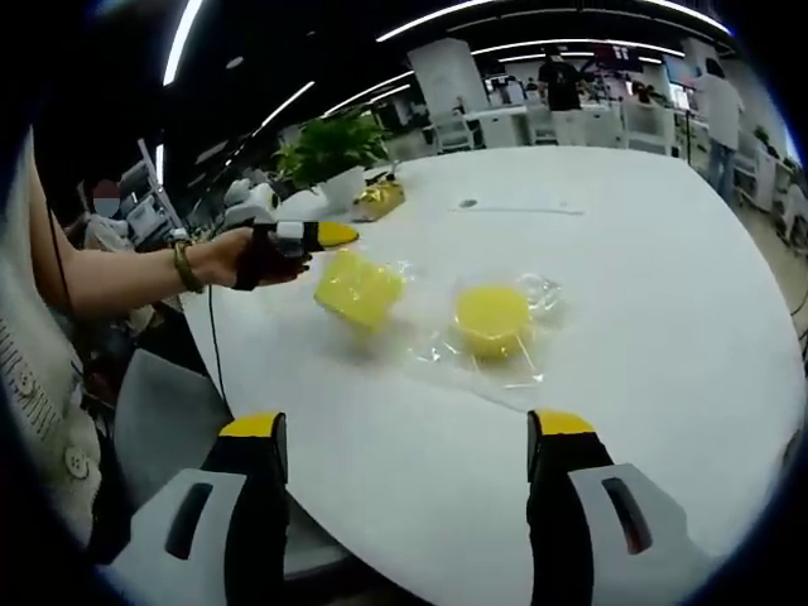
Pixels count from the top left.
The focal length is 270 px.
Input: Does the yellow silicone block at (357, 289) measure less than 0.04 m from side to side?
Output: nope
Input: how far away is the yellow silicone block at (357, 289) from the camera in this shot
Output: 31.2 cm
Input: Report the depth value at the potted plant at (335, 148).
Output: 68.8 cm
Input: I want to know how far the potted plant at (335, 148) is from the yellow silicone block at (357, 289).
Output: 59.9 cm
